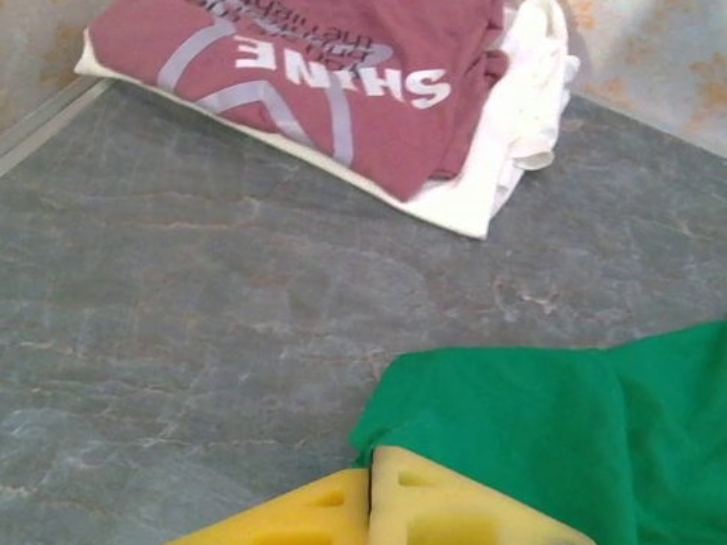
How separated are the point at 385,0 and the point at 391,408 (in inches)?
11.60

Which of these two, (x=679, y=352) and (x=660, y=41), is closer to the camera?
(x=679, y=352)

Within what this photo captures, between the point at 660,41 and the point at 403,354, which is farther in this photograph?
the point at 660,41

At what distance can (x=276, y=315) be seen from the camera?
296mm

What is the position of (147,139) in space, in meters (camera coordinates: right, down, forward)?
(-0.128, -0.079, 0.349)

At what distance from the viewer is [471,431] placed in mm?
262

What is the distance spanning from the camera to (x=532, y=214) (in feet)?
1.225

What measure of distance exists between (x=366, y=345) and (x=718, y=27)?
0.363 metres

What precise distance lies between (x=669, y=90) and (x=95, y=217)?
438mm

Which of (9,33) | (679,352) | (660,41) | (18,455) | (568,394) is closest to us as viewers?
(18,455)

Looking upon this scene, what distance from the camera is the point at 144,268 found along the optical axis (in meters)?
0.297

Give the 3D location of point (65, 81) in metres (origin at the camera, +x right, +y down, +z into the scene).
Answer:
(-0.215, -0.138, 0.421)

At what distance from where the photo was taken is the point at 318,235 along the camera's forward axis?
0.331 meters

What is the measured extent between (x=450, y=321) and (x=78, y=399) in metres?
0.182

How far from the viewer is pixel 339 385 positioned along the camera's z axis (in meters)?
0.281

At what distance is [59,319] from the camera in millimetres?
273

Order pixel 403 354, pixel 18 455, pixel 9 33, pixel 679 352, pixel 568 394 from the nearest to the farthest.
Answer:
pixel 18 455 < pixel 568 394 < pixel 403 354 < pixel 679 352 < pixel 9 33

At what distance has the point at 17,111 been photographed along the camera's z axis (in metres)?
0.391

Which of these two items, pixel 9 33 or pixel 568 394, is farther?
pixel 9 33

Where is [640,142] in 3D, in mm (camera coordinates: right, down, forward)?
(209, -98, 441)

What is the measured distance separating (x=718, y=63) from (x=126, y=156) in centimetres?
43.2

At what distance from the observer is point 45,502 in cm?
22.8

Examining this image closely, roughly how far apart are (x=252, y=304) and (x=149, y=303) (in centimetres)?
5.0
